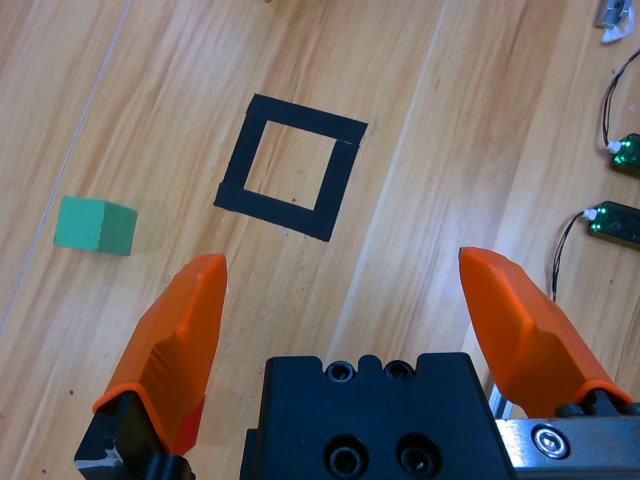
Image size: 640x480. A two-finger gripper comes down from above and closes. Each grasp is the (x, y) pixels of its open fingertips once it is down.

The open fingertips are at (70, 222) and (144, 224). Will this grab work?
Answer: Yes

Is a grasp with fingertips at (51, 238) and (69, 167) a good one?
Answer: No

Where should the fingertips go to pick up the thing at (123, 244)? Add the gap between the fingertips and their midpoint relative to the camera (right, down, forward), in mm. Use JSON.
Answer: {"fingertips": [[95, 265], [117, 192]], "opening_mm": 64, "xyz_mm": [-180, -12, 331]}

